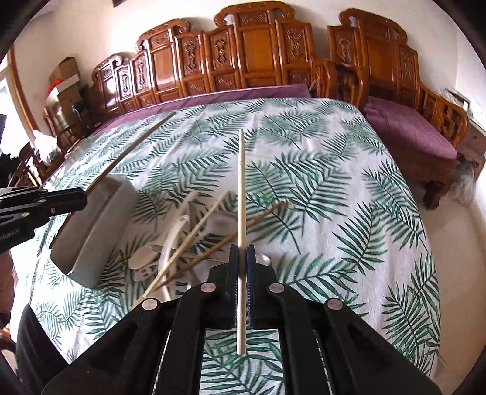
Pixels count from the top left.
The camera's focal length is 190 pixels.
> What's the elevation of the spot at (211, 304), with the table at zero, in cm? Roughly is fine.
12
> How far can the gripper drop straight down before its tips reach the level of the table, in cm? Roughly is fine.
8
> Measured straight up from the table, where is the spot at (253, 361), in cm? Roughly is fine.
0
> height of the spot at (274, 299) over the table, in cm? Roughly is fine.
12
